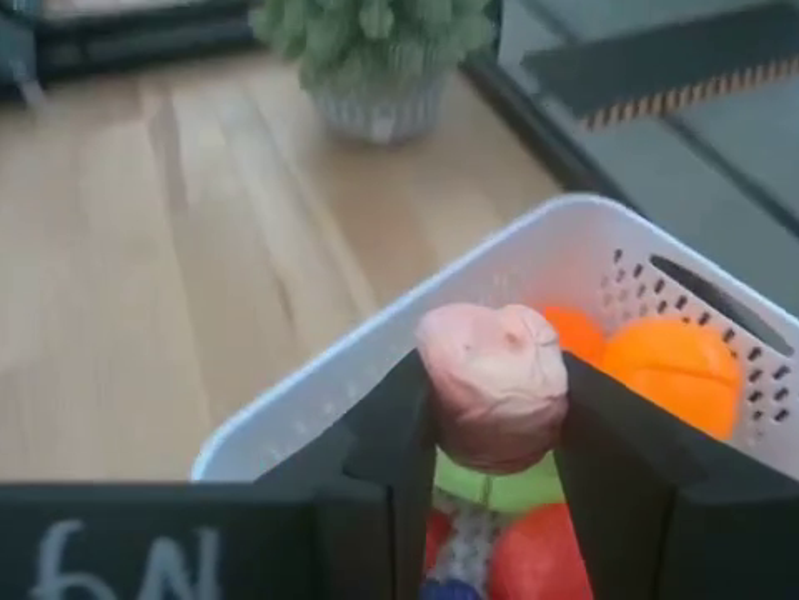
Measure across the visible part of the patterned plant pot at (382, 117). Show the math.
True size ≈ 7.7 cm
Edges: (326, 120), (438, 107)
Size in pixels = √((438 - 326)² + (120 - 107)²) = 113 px
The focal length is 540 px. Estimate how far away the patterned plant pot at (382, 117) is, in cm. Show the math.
Distance from the camera = focal length × true size / size in pixels = 540 × 7.7 / 113 = 36.8 cm
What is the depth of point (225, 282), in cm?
30.3
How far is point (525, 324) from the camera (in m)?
0.10
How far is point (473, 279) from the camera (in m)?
0.21
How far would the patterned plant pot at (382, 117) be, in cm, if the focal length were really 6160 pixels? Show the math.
Distance from the camera = focal length × true size / size in pixels = 6160 × 7.7 / 113 = 419.8 cm
